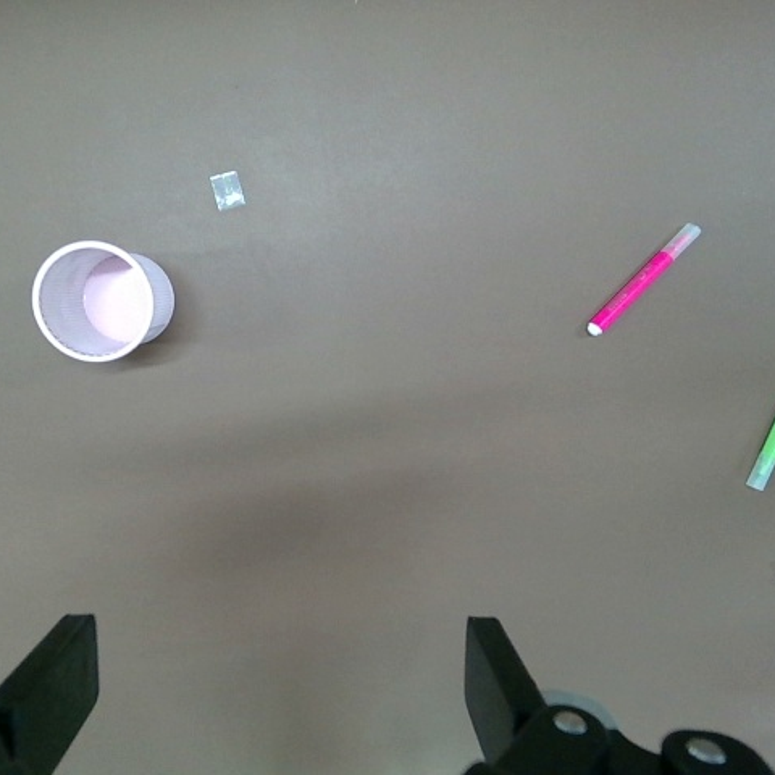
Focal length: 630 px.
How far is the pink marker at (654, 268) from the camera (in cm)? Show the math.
Real span ≈ 13.8 cm
Edges: (590, 333), (697, 226)
Span in pixels = √((697 − 590)² + (333 − 226)²) = 151 px
Distance from the camera = focal length × real span ÷ span in pixels = 630 × 13.8 ÷ 151 = 57.6 cm
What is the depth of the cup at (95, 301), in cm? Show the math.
Real span ≈ 11.1 cm
Edges: (33, 301), (173, 301)
Span in pixels = 173 − 33 = 140 px
Distance from the camera = focal length × real span ÷ span in pixels = 630 × 11.1 ÷ 140 = 50.0 cm
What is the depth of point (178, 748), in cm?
63.6
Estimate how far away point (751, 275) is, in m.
0.582
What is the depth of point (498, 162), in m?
0.556
